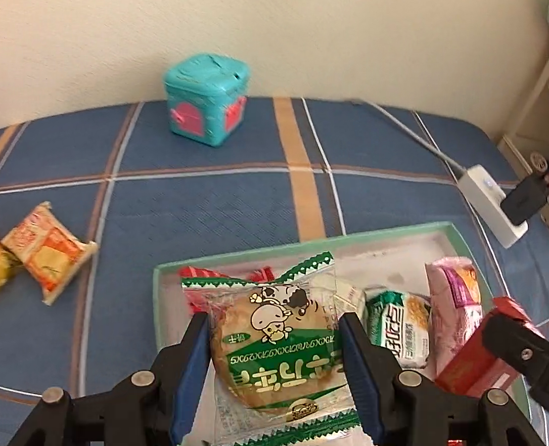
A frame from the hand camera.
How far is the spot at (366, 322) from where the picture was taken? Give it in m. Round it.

0.23 m

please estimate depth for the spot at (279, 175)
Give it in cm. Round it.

33 cm

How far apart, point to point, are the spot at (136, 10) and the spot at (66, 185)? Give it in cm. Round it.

23 cm

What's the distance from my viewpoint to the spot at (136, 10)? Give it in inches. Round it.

12 in

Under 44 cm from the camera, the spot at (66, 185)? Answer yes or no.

yes

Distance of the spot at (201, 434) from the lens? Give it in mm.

177 mm

